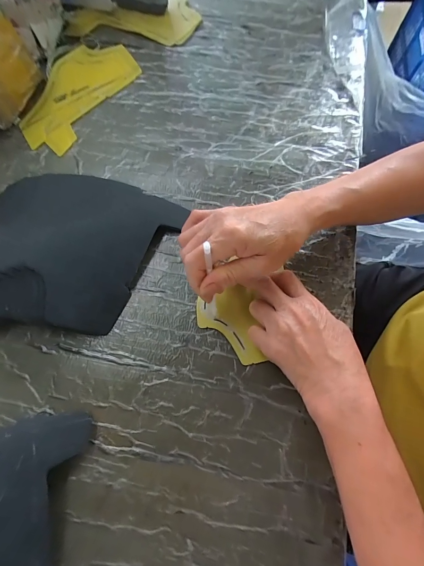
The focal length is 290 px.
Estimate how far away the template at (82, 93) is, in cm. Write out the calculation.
Edges: (122, 45), (27, 144)
Real span ≈ 19.5 cm
Apparent span = √((122 − 27)² + (144 − 45)²) = 137 px
Distance from the camera = focal length × real span / apparent span = 290 × 19.5 / 137 = 41.3 cm
